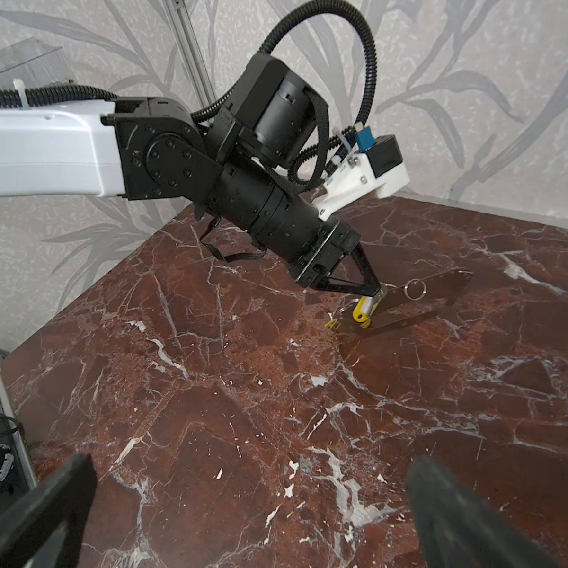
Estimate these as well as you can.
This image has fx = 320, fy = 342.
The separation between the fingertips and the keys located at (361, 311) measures 29.8 cm.
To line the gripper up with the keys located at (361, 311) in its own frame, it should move 13.3 cm right and 9.9 cm down.
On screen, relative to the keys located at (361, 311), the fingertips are lower.
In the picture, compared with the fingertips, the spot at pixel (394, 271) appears higher.
